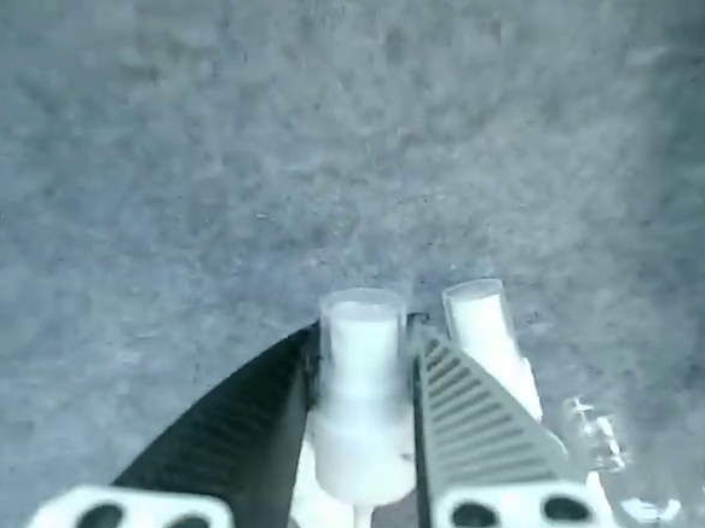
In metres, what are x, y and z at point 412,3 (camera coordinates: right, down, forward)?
(0.017, -0.073, 0.153)

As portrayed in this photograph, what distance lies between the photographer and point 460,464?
0.289 feet

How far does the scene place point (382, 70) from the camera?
0.514 ft

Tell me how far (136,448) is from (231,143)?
0.108 metres

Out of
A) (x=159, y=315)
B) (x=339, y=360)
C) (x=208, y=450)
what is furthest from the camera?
(x=159, y=315)

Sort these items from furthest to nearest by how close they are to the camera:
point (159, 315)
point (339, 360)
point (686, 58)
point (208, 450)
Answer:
point (159, 315), point (686, 58), point (339, 360), point (208, 450)

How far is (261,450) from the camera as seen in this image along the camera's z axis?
0.309ft

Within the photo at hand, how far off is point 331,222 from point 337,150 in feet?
0.071

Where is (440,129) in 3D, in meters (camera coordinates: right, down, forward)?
(0.026, -0.039, 0.158)

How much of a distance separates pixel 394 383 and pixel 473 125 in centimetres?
7.8

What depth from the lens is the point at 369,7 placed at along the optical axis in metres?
0.154

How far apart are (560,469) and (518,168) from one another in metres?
0.097

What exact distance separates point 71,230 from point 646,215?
17.4cm

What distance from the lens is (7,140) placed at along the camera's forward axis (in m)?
0.170

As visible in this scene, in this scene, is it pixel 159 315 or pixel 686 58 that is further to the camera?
pixel 159 315

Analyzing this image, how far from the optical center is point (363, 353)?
0.126 meters

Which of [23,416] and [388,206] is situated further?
[23,416]

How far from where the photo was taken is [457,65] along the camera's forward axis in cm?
15.5

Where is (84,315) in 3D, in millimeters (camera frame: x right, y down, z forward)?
(-88, 17, 179)

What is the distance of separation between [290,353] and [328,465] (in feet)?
0.105

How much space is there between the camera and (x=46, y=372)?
18.4cm

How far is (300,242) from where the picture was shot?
16.8cm

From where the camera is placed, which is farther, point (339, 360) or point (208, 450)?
point (339, 360)
